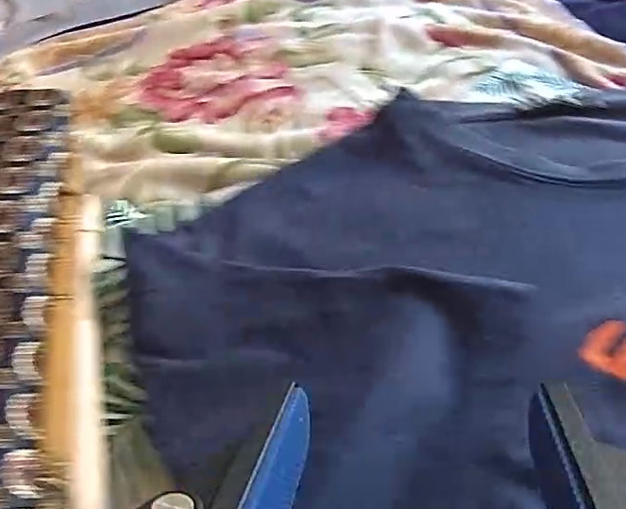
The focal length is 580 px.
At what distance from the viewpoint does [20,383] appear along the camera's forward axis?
17.1 centimetres

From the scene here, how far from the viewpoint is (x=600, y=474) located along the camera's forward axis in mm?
76

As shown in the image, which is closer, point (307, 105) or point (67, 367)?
point (67, 367)

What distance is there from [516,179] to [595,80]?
2.176 feet

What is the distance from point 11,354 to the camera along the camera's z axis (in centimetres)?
17.5

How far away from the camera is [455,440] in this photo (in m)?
0.20

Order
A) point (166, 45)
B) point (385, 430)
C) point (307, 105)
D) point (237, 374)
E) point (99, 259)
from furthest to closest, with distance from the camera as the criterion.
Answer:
point (166, 45), point (307, 105), point (99, 259), point (237, 374), point (385, 430)

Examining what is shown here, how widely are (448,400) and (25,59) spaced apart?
1158 mm

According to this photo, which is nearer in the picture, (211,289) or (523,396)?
(523,396)

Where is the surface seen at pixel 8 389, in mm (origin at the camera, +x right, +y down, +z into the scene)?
(-100, 42, 166)

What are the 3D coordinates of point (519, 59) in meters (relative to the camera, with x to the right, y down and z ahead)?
(0.328, -0.323, 0.871)

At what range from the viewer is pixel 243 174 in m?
0.70

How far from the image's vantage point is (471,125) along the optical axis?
0.31 m

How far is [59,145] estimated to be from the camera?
247 mm

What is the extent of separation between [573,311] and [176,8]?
1.13m

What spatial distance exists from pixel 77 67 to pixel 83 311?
0.94 metres

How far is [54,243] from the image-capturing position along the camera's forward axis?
224 mm

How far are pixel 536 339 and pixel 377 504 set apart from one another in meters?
0.09

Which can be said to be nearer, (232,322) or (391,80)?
(232,322)

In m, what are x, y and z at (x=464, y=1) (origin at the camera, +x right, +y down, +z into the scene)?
(0.280, -0.498, 1.036)

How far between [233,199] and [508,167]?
14.2 centimetres

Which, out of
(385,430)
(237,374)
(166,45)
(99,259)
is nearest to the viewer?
(385,430)

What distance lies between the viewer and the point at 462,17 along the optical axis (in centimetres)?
99.0
